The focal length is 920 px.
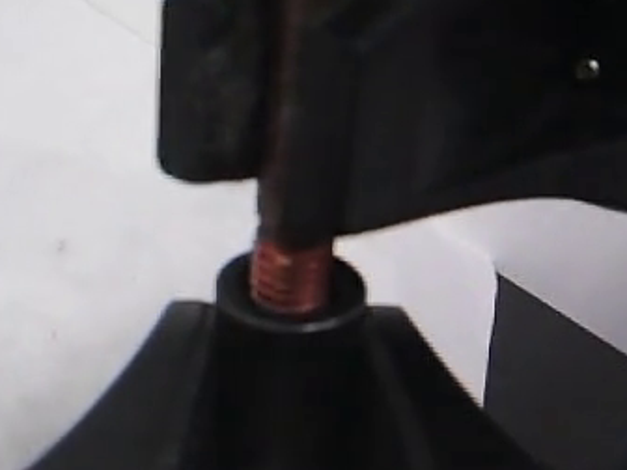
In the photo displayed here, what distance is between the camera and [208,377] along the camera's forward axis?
103mm

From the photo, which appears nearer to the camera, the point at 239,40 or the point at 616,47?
the point at 239,40

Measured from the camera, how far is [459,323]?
0.619 meters

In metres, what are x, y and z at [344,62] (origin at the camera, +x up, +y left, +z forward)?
(0.015, -0.003, 0.081)

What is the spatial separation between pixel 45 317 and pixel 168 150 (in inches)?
13.73

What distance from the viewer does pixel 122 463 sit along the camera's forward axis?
8.1 centimetres

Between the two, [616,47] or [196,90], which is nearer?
[196,90]

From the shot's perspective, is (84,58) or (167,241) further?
(84,58)

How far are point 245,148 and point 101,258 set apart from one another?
0.399m

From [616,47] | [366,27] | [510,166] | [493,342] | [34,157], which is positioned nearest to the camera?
[366,27]

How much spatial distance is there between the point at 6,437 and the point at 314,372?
0.943ft

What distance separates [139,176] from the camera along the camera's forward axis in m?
0.559

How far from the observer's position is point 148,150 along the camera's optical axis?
591 mm

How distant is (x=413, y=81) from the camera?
0.285 feet

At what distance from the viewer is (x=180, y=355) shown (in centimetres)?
10.1

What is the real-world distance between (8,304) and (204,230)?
0.509 ft

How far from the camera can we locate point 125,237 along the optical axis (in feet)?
1.640

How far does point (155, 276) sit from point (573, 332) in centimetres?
35.6

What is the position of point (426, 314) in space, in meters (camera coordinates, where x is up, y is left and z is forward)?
(-0.050, -0.072, 0.605)

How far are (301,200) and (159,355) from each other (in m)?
0.025

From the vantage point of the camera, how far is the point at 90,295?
1.470ft

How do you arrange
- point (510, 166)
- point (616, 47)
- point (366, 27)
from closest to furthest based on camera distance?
point (366, 27) → point (510, 166) → point (616, 47)

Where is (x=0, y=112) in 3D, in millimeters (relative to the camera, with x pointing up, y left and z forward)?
(72, 186, 538)
